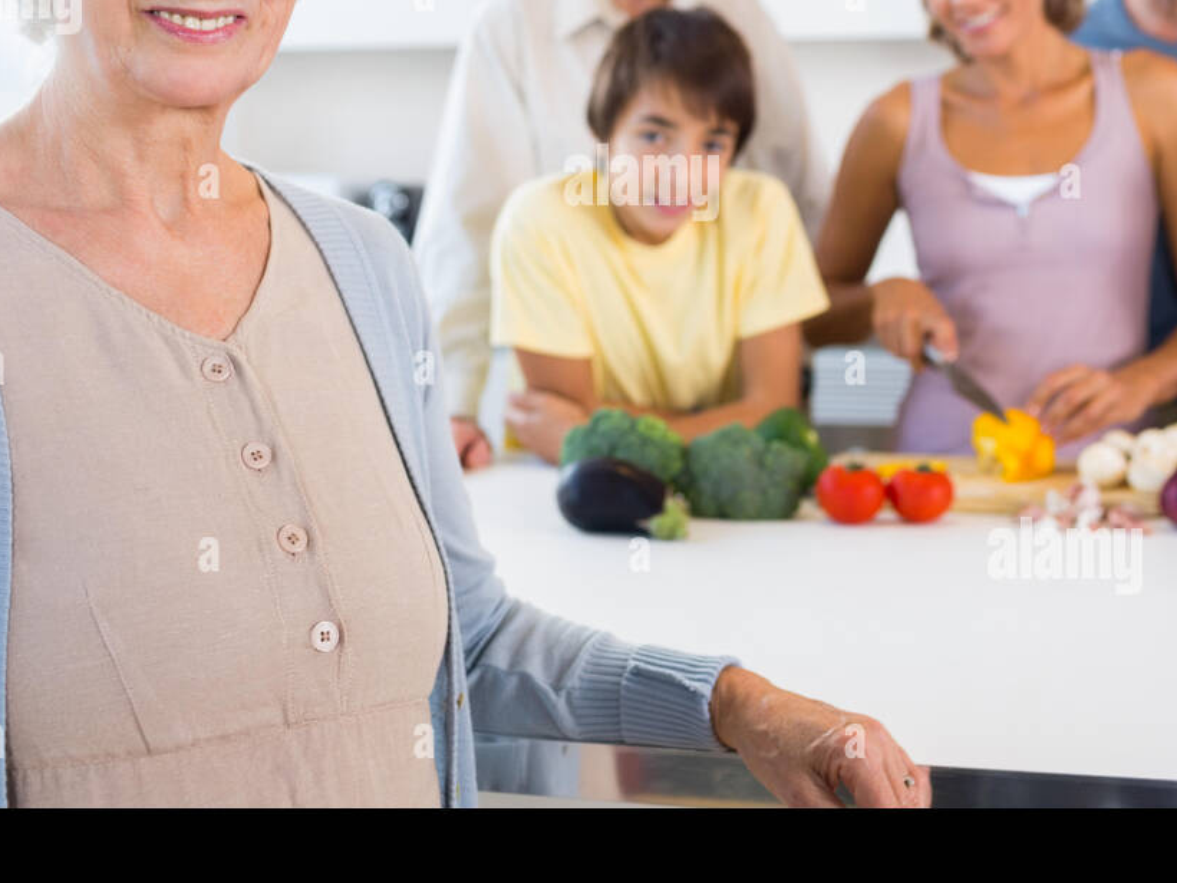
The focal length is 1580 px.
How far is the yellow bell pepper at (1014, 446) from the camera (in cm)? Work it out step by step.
Edges: (972, 446), (1055, 446)
Real span ≈ 8.2 cm
Span in pixels = 1055 − 972 = 83 px
Depth = focal length × real span / span in pixels = 1580 × 8.2 / 83 = 156.1 cm
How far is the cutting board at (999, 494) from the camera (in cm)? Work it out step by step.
Edges: (844, 455), (1156, 515)
Real span ≈ 30.5 cm
Span in pixels = √((1156 − 844)² + (515 − 455)²) = 318 px
Depth = focal length × real span / span in pixels = 1580 × 30.5 / 318 = 151.5 cm
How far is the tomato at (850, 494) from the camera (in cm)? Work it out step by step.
Edges: (814, 494), (886, 494)
Real span ≈ 6.6 cm
Span in pixels = 886 − 814 = 72 px
Depth = focal length × real span / span in pixels = 1580 × 6.6 / 72 = 144.8 cm
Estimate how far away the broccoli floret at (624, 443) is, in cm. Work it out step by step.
Edges: (566, 435), (686, 456)
Real span ≈ 11.2 cm
Span in pixels = √((686 − 566)² + (456 − 435)²) = 122 px
Depth = focal length × real span / span in pixels = 1580 × 11.2 / 122 = 145.0 cm
